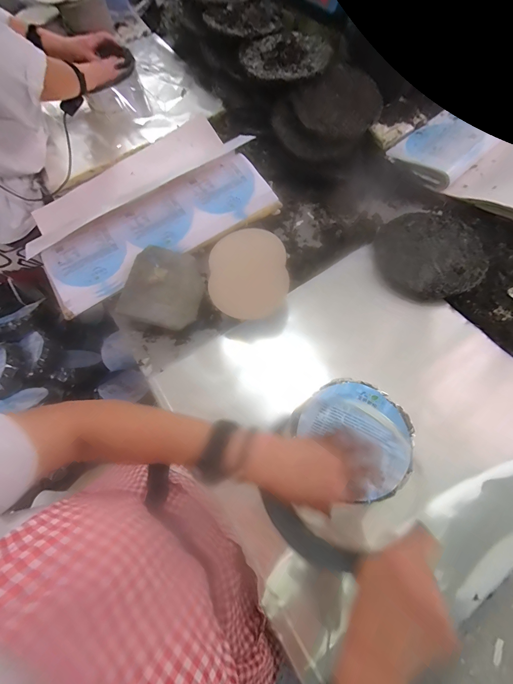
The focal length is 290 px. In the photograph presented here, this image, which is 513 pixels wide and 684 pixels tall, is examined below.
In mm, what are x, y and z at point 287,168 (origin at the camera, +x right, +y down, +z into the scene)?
(74, -413, 690)

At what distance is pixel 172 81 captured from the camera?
34.02 inches

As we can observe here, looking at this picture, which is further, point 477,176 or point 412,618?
point 477,176

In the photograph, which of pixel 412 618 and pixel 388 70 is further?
pixel 388 70

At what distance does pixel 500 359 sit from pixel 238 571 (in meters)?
0.52

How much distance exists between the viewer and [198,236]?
0.60m

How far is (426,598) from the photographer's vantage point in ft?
0.80

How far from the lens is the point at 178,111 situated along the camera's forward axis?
78.3cm

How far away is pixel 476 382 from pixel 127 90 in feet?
3.50

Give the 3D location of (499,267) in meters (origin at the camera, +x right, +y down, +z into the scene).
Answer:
(0.459, -0.141, 0.548)

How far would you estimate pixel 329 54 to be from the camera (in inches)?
24.81

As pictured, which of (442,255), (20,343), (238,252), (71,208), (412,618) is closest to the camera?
(412,618)

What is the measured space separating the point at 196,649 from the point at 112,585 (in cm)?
7.5

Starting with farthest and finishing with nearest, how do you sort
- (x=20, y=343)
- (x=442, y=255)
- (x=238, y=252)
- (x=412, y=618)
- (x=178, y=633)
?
(x=20, y=343)
(x=442, y=255)
(x=238, y=252)
(x=412, y=618)
(x=178, y=633)

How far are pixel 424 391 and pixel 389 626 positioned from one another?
1.130 ft

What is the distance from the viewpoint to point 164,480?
37.4 centimetres

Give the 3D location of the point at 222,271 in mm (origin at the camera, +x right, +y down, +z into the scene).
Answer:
(-59, -124, 508)

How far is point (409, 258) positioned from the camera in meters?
0.55

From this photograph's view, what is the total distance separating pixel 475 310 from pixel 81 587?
2.115 feet

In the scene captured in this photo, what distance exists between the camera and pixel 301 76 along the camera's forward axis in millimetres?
626

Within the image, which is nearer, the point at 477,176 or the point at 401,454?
the point at 401,454

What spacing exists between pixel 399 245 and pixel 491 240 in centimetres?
19.0

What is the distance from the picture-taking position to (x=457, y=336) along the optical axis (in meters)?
0.51
